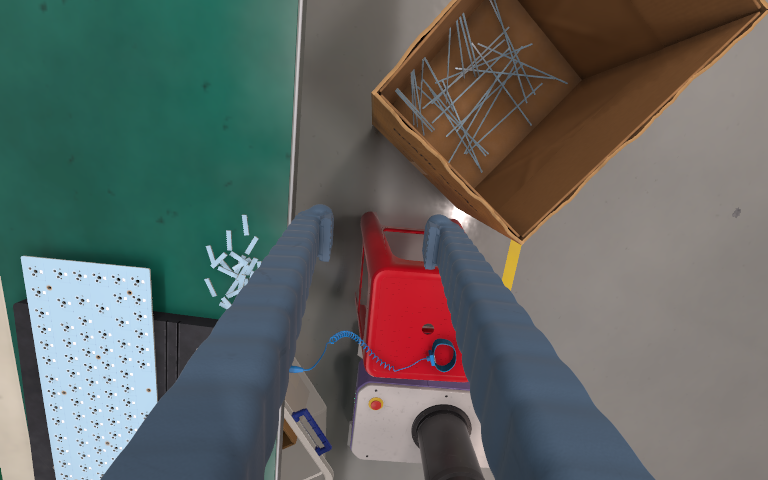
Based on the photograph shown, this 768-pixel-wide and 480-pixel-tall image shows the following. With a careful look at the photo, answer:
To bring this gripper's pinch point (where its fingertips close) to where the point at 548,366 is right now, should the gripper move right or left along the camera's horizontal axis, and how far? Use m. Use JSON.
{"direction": "right", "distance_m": 0.053}

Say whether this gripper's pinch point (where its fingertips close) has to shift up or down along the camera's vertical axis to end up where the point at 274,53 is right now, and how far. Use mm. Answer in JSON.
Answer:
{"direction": "up", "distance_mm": 173}

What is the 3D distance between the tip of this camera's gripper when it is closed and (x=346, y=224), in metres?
0.815

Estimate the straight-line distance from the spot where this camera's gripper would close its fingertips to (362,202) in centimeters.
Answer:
79.9

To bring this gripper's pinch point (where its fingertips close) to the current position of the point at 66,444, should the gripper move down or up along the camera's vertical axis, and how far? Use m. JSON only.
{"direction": "down", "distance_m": 0.246}

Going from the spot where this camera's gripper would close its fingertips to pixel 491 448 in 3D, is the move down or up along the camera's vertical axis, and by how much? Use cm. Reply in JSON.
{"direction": "down", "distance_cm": 6.4}

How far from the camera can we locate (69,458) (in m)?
0.382

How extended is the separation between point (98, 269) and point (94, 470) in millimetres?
265

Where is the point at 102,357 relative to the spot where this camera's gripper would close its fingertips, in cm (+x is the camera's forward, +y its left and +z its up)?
(4.7, 30.5, -13.4)

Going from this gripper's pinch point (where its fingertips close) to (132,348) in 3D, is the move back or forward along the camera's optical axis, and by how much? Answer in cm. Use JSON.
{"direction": "forward", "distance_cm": 4.6}

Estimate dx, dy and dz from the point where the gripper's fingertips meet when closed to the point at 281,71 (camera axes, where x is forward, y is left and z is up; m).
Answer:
(0.003, 0.094, 0.158)

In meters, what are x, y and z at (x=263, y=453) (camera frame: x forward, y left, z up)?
(0.076, 0.029, -0.051)

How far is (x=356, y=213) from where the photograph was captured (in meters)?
1.098

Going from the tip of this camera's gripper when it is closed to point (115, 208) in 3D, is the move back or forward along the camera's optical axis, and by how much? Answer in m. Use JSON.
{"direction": "forward", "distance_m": 0.029}

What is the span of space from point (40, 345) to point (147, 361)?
11.2cm

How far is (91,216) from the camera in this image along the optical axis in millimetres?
334

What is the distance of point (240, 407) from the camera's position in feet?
0.224

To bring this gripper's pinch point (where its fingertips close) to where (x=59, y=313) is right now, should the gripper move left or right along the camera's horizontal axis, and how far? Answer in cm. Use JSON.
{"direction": "left", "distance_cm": 33.8}

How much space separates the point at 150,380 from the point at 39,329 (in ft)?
0.405

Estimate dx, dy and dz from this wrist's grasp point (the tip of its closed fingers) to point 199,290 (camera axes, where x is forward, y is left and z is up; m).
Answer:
(0.055, 0.203, -0.061)
